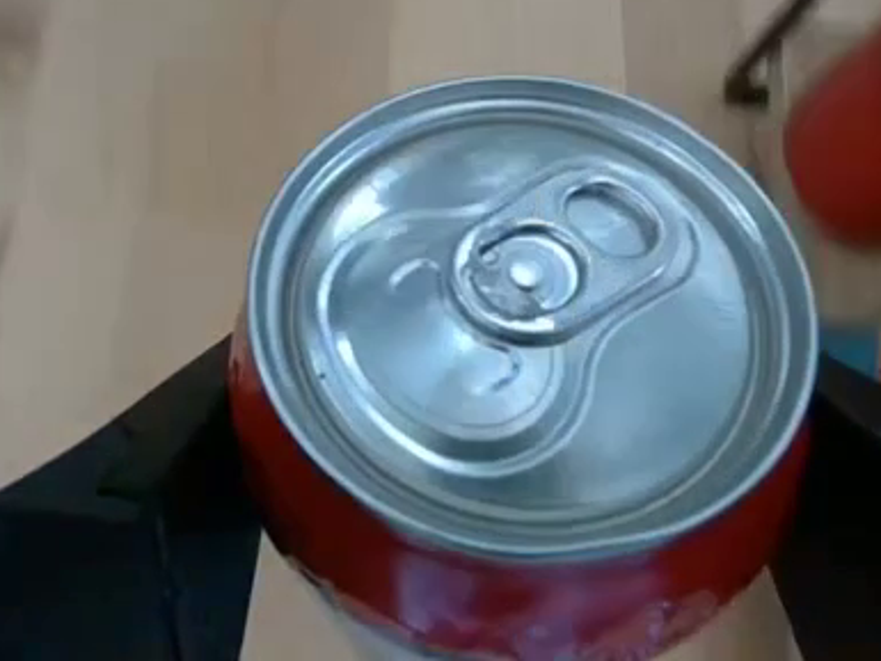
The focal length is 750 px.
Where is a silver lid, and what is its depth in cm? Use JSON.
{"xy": [534, 328], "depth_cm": 7.3}
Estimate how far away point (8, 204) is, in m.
0.29
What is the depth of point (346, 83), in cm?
30.3
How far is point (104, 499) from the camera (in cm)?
6.2
